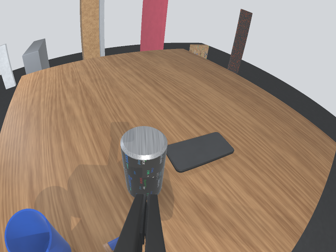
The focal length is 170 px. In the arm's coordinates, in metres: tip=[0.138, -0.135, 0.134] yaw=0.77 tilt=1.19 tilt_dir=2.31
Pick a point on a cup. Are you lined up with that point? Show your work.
Cup: at (33, 234)
Spot straight below the gripper: (147, 243)
Gap right in the image ≈ -0.172 m
Gap up in the image ≈ -0.025 m (measured parallel to the ground, though from here the point appears above the landing spot)
Image right, in the arm's axes = (cos(yaw), sin(yaw)) = (cos(0.77), sin(0.77)) = (0.718, 0.696)
Image up, in the arm's axes = (-sin(yaw), cos(yaw)) = (-0.696, 0.718)
Move = gap right × image right + gap up × image up = -0.172 × (0.718, 0.696) + (-0.025) × (-0.696, 0.718) = (-0.106, -0.138) m
New position = tip + move = (0.138, -0.135) + (-0.106, -0.138) = (0.032, -0.273) m
Distance to move = √((-0.106)² + (-0.138)²) = 0.174 m
Lined up (within 0.02 m)? 0.174 ≥ 0.02, so no
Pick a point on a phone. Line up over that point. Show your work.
Phone: at (197, 152)
Spot straight below the gripper: (147, 243)
Gap right in the image ≈ 0.107 m
Gap up in the image ≈ 0.199 m
Image right, in the arm's axes = (cos(yaw), sin(yaw)) = (cos(0.77), sin(0.77)) = (0.718, 0.696)
Image up, in the arm's axes = (-sin(yaw), cos(yaw)) = (-0.696, 0.718)
Move = gap right × image right + gap up × image up = 0.107 × (0.718, 0.696) + 0.199 × (-0.696, 0.718) = (-0.062, 0.217) m
New position = tip + move = (0.138, -0.135) + (-0.062, 0.217) = (0.076, 0.082) m
Distance to move = √((-0.062)² + 0.217²) = 0.226 m
Already lined up (within 0.02 m)? 0.226 ≥ 0.02, so no
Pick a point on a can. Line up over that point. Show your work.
Can: at (143, 159)
Spot straight below the gripper: (147, 243)
Gap right in the image ≈ -0.007 m
Gap up in the image ≈ 0.081 m
Image right, in the arm's axes = (cos(yaw), sin(yaw)) = (cos(0.77), sin(0.77)) = (0.718, 0.696)
Image up, in the arm's axes = (-sin(yaw), cos(yaw)) = (-0.696, 0.718)
Move = gap right × image right + gap up × image up = -0.007 × (0.718, 0.696) + 0.081 × (-0.696, 0.718) = (-0.061, 0.053) m
New position = tip + move = (0.138, -0.135) + (-0.061, 0.053) = (0.077, -0.082) m
Distance to move = √((-0.061)² + 0.053²) = 0.081 m
Already lined up (within 0.02 m)? 0.081 ≥ 0.02, so no
